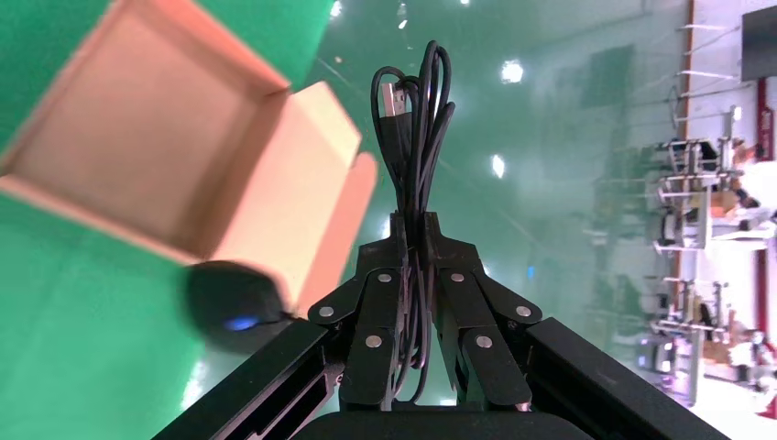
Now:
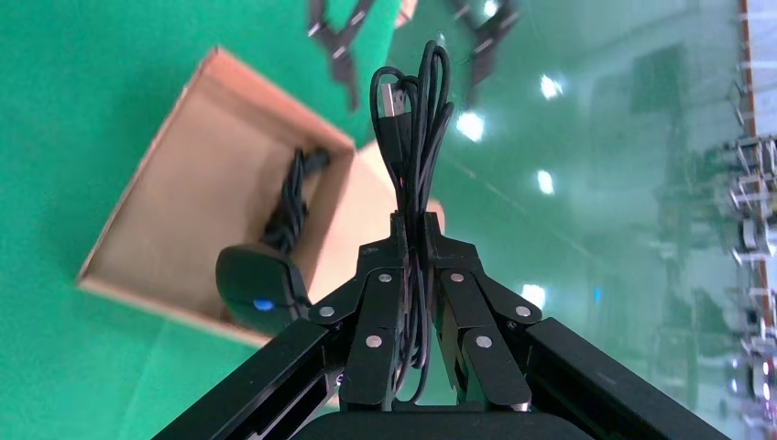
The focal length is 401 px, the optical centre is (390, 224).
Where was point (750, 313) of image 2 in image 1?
[662, 299]
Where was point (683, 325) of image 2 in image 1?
[605, 307]
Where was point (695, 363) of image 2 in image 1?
[612, 340]
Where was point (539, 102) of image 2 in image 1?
[496, 84]
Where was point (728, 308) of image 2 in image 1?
[645, 293]
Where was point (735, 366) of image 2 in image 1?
[644, 344]
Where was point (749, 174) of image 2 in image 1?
[676, 173]
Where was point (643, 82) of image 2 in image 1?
[595, 76]
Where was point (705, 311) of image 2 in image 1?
[625, 295]
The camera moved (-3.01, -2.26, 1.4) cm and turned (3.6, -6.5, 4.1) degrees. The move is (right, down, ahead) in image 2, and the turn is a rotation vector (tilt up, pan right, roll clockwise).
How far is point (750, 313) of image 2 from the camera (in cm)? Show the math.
Same point in image 1: (662, 299)
Lens distortion: small
With the camera's turn undone = (662, 299) rotated by (-3.6, 6.5, -4.1) degrees = (745, 310)
Parallax in x = 745 - 750 = -5 px, too small to triangulate
Depth by eye ≈ 480.8 cm
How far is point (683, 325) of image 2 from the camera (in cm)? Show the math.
Same point in image 1: (605, 307)
Lens distortion: small
With the camera's turn undone = (605, 307) rotated by (-3.6, 6.5, -4.1) degrees = (678, 322)
Parallax in x = 678 - 683 = -5 px, too small to triangulate
Depth by eye ≈ 332.4 cm
